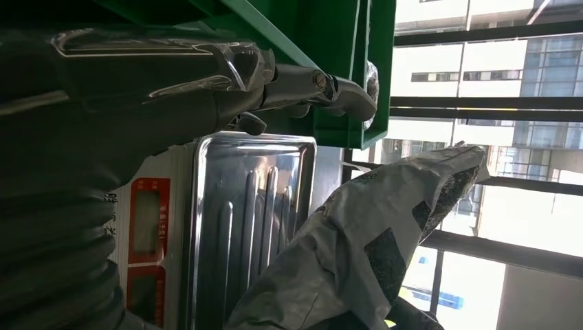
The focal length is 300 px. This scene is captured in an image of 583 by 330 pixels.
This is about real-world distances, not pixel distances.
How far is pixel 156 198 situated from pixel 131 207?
16mm

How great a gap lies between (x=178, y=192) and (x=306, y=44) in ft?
1.013

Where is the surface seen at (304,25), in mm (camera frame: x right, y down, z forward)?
(19, -200, 428)

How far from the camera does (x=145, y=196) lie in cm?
19.5

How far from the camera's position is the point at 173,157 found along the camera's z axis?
202mm

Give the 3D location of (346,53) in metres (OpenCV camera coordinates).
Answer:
(0.073, -0.144, 0.392)

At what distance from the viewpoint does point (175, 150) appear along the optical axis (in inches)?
7.94

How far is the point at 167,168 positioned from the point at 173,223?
3.9 centimetres

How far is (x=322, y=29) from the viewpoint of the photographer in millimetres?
413

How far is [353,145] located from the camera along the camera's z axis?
19.75 inches

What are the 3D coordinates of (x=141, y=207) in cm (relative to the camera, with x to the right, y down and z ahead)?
(-9.9, 3.0, 19.5)

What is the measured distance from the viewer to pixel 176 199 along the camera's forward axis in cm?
20.6

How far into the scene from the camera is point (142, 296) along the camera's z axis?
20.3 cm

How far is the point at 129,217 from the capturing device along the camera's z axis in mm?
192

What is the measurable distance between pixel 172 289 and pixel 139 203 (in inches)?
2.76

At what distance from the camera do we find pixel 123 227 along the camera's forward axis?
0.191 m
